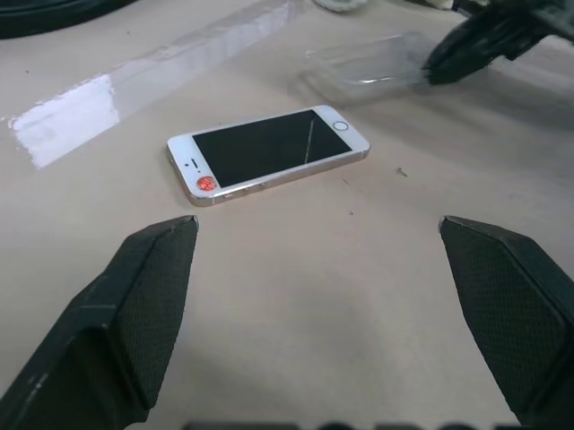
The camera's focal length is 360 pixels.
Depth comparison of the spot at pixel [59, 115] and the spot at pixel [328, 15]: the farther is the spot at pixel [328, 15].
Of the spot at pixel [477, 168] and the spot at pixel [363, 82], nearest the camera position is the spot at pixel [477, 168].
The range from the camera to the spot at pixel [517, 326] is 0.07 m.
